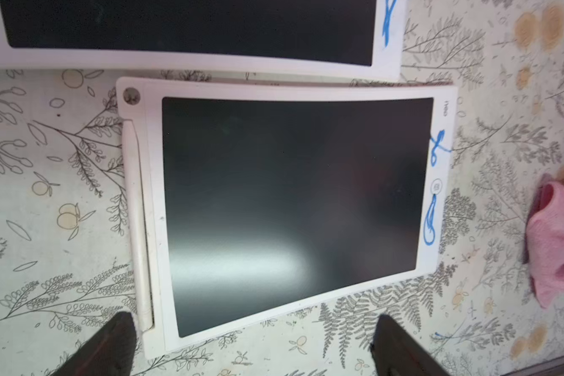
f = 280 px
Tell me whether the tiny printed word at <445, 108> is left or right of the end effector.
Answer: Right
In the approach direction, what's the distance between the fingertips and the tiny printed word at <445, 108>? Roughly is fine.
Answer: Approx. 16 cm
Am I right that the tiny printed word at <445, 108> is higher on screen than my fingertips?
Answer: Yes
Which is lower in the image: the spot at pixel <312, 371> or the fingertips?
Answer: The spot at pixel <312, 371>
